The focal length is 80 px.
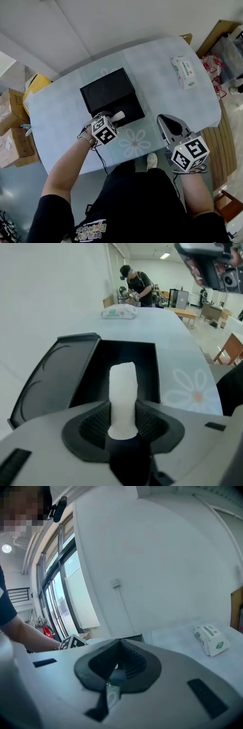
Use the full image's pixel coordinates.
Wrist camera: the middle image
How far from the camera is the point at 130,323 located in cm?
36.2

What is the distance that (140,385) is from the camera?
0.18 metres

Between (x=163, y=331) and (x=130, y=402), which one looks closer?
(x=130, y=402)

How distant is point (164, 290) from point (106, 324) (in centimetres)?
480.9

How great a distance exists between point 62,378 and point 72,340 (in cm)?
11.3

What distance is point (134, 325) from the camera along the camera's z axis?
0.34 m

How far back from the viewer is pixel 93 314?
0.52m

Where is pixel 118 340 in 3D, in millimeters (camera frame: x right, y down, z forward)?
(-10, -87, 289)

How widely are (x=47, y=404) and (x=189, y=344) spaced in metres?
0.40

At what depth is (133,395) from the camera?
10.5 centimetres

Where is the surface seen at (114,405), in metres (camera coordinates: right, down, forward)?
(-0.009, 0.054, 0.104)

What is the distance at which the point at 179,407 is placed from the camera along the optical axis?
13.9 cm

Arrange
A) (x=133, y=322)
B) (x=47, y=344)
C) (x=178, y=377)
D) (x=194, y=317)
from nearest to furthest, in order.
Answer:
(x=178, y=377) < (x=133, y=322) < (x=47, y=344) < (x=194, y=317)

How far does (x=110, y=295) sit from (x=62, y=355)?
1.68 m

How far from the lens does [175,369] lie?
0.19 m

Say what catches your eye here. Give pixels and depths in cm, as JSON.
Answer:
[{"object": "open box", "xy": [148, 364], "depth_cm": 20.5}]

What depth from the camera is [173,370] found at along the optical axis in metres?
0.19

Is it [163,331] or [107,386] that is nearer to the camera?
[107,386]
